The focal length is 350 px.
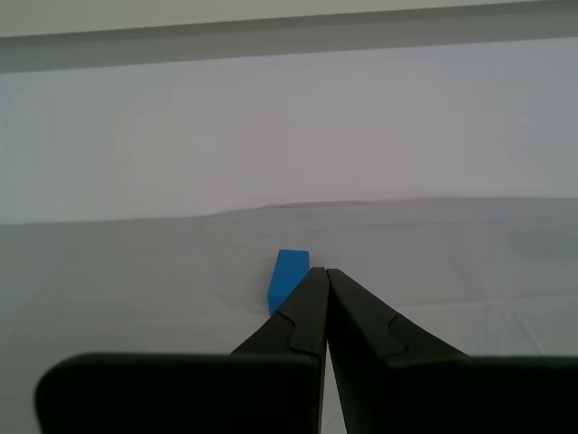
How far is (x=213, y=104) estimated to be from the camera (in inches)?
19.05

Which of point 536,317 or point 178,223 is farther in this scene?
point 178,223

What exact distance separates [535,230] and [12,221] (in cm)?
86.1

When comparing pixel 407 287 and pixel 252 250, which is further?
pixel 252 250

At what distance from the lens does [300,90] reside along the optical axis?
1.546 feet

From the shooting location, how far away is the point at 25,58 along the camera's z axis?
0.45 meters

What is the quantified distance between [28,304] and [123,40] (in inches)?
14.48

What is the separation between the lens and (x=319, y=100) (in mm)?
479

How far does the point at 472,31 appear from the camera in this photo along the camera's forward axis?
422 millimetres

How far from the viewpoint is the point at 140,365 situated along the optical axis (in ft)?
0.11

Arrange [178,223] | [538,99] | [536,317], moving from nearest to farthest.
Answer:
1. [536,317]
2. [538,99]
3. [178,223]

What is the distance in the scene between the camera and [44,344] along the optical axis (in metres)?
0.41

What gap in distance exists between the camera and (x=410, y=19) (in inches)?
16.37

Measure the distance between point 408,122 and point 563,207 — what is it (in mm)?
301

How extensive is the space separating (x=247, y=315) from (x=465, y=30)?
0.44m

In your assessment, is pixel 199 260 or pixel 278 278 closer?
pixel 278 278

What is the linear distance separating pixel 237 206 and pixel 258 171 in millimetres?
77

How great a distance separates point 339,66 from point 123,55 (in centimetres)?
27.9

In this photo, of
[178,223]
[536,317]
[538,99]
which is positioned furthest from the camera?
[178,223]

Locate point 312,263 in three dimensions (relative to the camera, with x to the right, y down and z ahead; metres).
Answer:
(0.026, 0.063, 0.497)

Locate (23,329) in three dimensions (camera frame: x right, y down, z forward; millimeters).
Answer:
(-338, 138, 431)

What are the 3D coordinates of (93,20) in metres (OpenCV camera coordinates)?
(-0.221, -0.218, 0.380)

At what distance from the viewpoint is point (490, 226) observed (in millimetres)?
529
